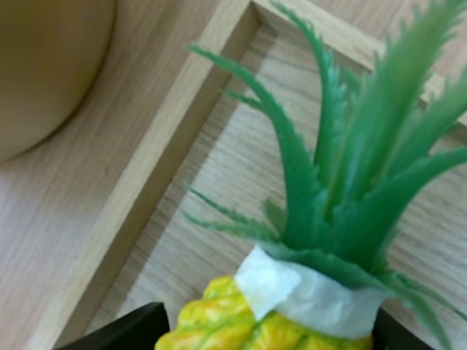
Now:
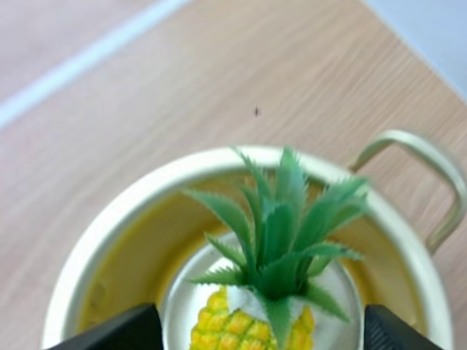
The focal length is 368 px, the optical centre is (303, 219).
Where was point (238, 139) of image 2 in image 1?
out of view
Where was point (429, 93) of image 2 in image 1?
out of view
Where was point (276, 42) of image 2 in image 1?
out of view
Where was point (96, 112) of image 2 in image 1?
out of view
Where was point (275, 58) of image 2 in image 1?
out of view
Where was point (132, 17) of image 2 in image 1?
out of view
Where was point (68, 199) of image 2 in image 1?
out of view
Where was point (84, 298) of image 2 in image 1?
out of view
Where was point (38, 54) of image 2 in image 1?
out of view
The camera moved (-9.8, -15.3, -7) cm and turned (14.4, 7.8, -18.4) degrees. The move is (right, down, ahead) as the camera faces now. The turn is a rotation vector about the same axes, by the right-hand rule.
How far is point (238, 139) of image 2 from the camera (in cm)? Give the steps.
Match in image 1: out of view, so can't triangulate
Estimated depth: about 23.8 cm
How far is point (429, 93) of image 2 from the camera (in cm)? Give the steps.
Match in image 1: out of view, so can't triangulate
Estimated depth: about 25.1 cm
